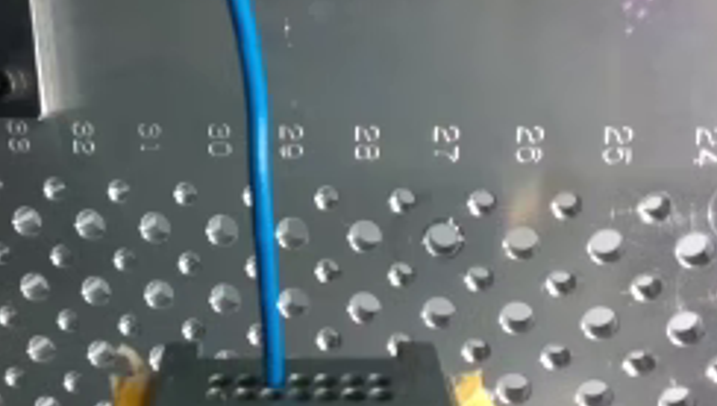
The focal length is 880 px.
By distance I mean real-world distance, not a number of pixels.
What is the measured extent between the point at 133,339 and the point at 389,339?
3.00 inches

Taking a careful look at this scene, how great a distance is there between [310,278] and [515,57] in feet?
0.253

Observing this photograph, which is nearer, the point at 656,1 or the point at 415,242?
the point at 656,1

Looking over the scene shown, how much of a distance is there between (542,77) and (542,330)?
64 millimetres

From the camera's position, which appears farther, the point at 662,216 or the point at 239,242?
the point at 239,242

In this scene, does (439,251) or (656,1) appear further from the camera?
(439,251)

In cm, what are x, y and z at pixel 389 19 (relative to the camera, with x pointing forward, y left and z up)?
(22.2, -0.7, 4.4)

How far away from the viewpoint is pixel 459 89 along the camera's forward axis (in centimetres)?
22.3

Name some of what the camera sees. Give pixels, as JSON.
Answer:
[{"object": "blue cable", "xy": [254, 127]}]

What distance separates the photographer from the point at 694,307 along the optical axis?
224mm

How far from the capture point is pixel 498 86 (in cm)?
22.1

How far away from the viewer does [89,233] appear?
0.818ft

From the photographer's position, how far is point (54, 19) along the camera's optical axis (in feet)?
0.779

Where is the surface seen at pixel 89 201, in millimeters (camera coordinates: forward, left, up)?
(247, 76, 1)

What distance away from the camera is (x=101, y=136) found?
242mm

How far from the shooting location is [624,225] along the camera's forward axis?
0.731 ft

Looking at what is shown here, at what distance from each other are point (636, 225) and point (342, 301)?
76 mm

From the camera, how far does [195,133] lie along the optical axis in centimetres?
23.7
